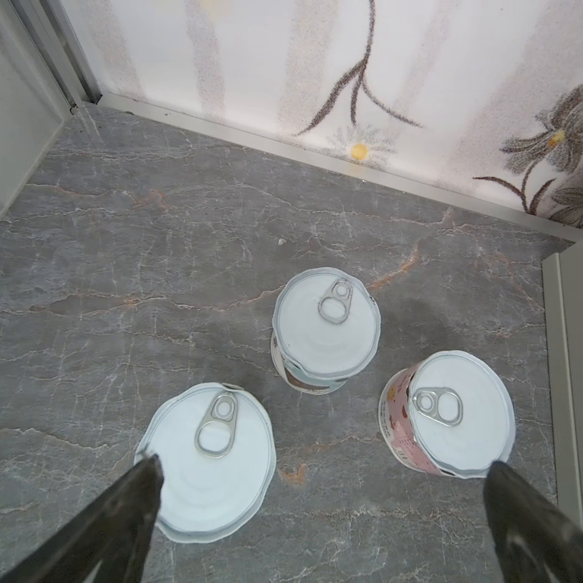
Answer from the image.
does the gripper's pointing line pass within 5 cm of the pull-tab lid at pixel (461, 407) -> No
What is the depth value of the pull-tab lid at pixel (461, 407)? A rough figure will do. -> About 21 cm
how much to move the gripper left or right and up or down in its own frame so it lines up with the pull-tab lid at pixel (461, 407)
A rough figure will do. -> 9 cm to the right / 7 cm down
